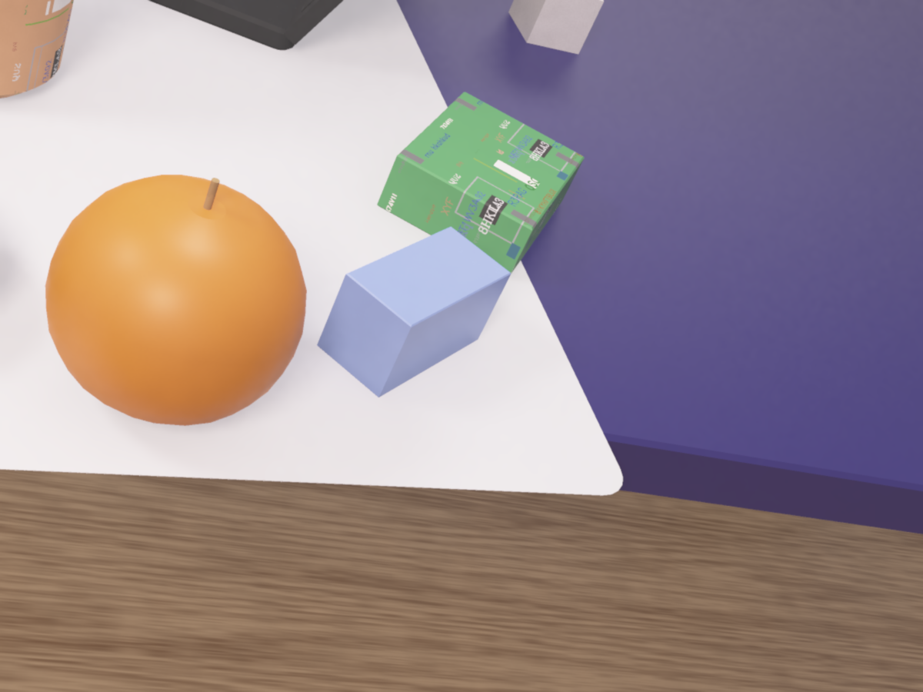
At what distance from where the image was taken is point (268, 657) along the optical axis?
3.989ft

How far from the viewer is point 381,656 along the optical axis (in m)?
1.27

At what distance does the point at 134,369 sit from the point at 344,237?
0.576 ft

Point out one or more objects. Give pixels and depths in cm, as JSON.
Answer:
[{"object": "block", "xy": [411, 310], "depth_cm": 44.6}]

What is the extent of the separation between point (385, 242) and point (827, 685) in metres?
1.13

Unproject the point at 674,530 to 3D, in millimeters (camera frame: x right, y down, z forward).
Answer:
(267, 231, 1583)

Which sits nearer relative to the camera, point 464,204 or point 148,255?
point 148,255

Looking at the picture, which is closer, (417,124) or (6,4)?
(6,4)

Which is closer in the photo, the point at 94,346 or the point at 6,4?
the point at 94,346

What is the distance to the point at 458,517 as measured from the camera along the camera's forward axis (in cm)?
145.5

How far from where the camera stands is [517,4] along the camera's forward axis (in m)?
0.77

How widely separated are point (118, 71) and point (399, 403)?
216 millimetres

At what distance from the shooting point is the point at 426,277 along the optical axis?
1.524 feet

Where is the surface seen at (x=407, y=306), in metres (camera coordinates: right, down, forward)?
(-0.019, -0.014, 0.447)

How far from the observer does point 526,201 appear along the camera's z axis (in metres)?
0.55

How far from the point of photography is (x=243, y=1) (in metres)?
0.63

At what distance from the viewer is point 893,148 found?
0.85 metres

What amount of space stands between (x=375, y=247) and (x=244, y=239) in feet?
0.52
